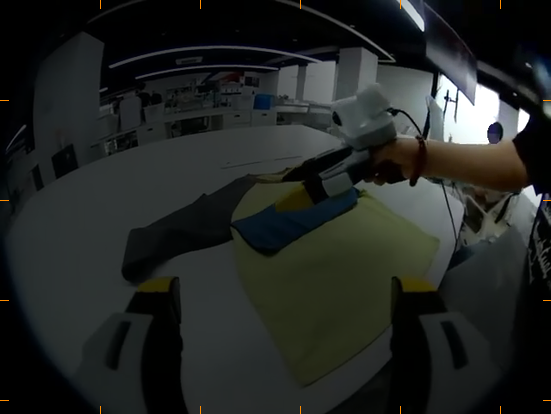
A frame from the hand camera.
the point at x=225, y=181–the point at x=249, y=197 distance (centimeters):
11
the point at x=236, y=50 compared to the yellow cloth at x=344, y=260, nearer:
yellow cloth at x=344, y=260
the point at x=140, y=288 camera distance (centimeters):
7
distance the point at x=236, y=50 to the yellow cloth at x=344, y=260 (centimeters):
694
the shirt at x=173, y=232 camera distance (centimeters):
26
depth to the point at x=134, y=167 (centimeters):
53
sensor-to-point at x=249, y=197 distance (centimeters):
39
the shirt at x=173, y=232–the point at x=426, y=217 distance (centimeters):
58
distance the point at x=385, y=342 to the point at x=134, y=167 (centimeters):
88
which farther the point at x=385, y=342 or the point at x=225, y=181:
point at x=225, y=181
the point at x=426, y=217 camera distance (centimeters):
37
